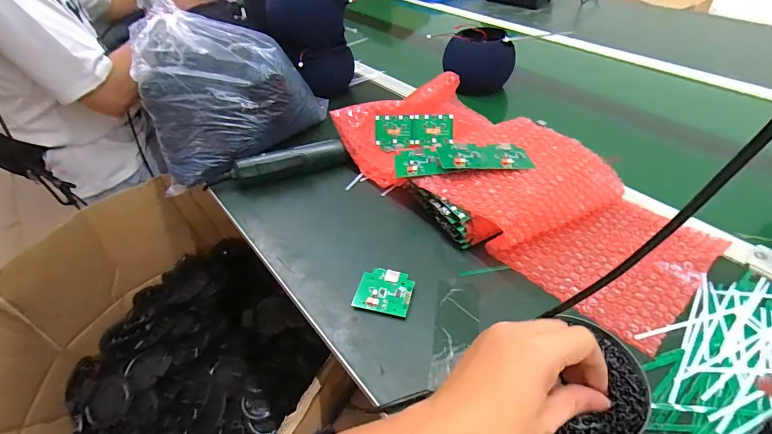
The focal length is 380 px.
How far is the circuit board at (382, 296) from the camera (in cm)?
42.2
